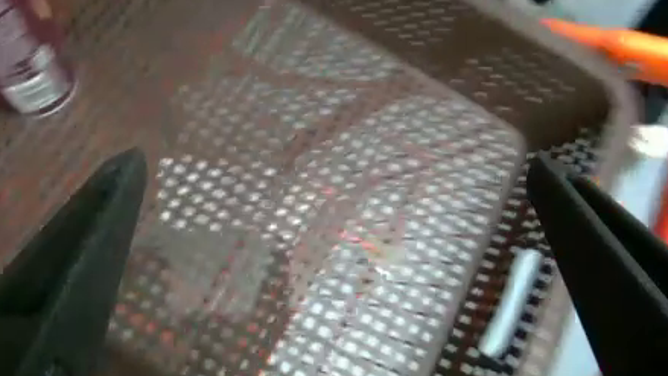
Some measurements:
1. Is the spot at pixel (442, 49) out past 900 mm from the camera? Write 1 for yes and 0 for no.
0
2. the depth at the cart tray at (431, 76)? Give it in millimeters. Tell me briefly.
Estimated at 433 mm.
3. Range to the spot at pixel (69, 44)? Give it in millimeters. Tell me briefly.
Somewhere near 369 mm.
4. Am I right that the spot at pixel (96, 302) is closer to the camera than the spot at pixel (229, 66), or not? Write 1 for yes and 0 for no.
1
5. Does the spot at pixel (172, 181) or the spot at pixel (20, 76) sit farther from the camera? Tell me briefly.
The spot at pixel (172, 181) is the farther one.
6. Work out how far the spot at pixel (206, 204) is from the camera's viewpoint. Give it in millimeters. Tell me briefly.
360 mm or so.
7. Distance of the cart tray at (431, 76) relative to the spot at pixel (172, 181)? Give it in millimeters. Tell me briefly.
It's about 232 mm.
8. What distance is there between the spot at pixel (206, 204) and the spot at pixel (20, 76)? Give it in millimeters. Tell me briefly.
About 143 mm, straight-line.
